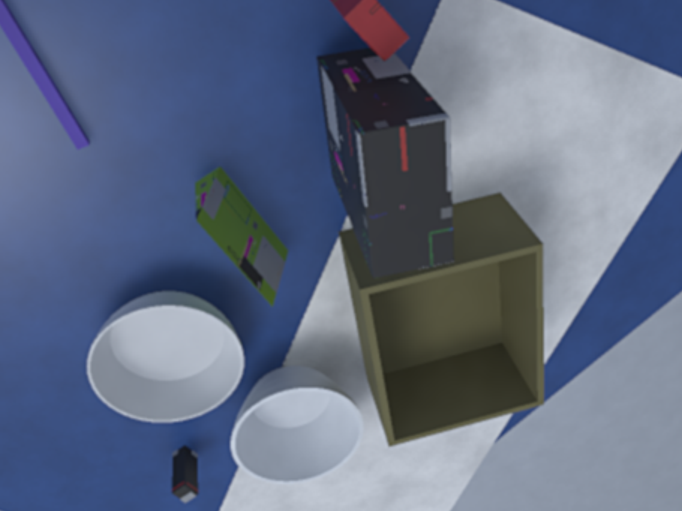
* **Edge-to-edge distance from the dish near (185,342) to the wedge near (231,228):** 4.7 centimeters
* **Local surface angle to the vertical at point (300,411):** 90°
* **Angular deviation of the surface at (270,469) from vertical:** 15°
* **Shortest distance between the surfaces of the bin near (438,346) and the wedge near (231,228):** 4.5 centimeters
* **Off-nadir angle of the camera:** 34°
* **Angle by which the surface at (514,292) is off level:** 90°
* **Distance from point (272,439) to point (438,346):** 18.9 centimeters
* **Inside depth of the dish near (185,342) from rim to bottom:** 3.8 centimeters
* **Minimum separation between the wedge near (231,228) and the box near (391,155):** 6.7 centimeters
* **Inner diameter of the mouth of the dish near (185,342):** 12.3 centimeters
